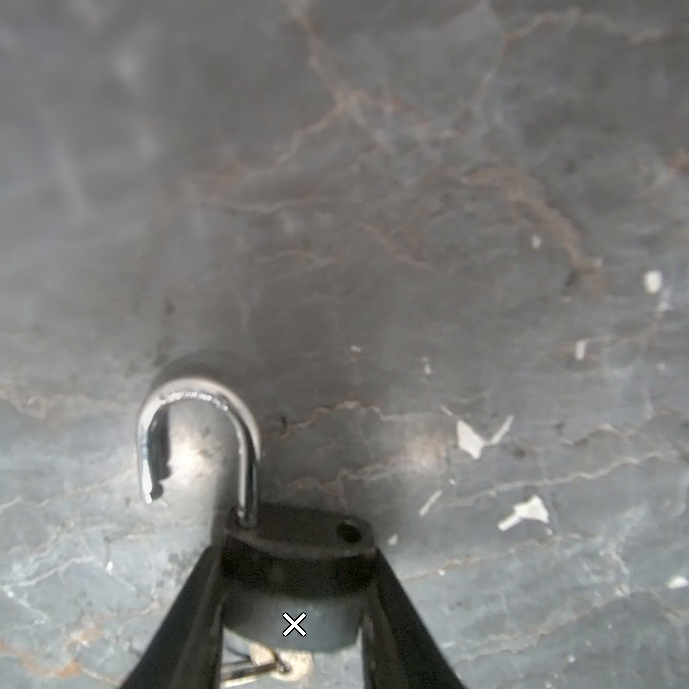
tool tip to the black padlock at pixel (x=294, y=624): 13 mm
